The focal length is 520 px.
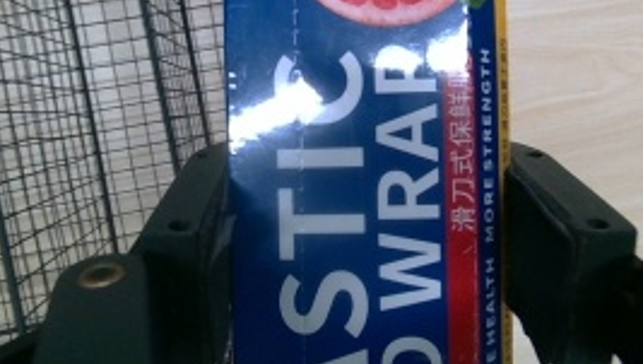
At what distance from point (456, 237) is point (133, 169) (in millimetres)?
301

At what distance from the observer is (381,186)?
3.28 inches

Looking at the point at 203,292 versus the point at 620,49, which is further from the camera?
the point at 620,49

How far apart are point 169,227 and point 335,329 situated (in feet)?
0.102

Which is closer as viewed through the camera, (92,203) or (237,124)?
(237,124)

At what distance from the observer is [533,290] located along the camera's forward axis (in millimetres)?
82

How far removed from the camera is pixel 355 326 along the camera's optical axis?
8.4cm

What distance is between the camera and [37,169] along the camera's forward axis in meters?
0.338

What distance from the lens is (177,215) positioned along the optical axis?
0.075m

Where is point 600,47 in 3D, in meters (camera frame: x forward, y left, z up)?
(0.382, -0.207, 0.100)

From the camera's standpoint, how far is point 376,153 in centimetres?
8.3

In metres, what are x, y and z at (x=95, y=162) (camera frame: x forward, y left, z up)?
(0.341, 0.150, 0.013)

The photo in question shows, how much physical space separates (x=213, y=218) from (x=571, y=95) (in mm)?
372

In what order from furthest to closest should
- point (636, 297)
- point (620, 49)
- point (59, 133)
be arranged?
point (620, 49), point (59, 133), point (636, 297)

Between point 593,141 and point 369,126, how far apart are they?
36.6 centimetres

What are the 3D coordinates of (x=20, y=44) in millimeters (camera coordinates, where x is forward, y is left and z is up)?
(325, 194, 88)

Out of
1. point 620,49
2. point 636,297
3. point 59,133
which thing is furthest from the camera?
point 620,49

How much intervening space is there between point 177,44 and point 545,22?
0.860ft

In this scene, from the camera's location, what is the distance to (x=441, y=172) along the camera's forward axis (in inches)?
3.27

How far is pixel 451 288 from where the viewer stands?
0.274ft

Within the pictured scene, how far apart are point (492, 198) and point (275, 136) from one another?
36 mm

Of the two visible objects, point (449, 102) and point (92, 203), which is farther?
point (92, 203)

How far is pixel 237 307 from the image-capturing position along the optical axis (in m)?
0.085
